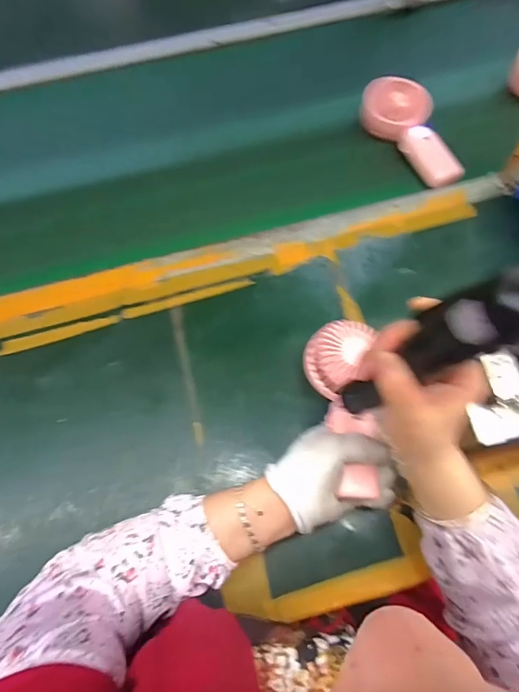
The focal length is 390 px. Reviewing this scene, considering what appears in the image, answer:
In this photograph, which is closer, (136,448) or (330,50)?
(136,448)

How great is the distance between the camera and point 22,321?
479 millimetres

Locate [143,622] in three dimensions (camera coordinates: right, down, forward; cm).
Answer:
(-9.7, 23.1, 32.5)

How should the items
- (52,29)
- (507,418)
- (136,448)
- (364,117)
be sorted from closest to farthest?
1. (507,418)
2. (136,448)
3. (364,117)
4. (52,29)

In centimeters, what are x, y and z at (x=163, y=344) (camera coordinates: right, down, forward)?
(-11.8, -0.2, 48.0)

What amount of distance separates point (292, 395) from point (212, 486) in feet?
0.433

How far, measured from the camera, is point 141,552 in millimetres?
330

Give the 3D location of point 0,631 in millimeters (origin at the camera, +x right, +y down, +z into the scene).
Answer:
(-163, 180, 245)

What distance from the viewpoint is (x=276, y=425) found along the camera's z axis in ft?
1.441

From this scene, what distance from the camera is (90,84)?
644 millimetres

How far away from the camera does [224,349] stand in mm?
470

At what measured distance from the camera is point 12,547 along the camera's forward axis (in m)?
0.391

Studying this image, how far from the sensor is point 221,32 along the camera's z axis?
66.1 cm

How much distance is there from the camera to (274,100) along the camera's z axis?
2.128ft

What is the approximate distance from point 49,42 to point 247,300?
840 millimetres

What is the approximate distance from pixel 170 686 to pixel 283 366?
316mm

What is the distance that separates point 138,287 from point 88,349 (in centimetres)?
10.1

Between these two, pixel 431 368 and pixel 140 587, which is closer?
pixel 431 368

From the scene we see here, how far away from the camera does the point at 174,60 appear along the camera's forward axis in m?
0.660

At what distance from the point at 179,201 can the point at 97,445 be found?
1.478 ft

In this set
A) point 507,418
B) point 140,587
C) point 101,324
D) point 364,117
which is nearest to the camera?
point 140,587
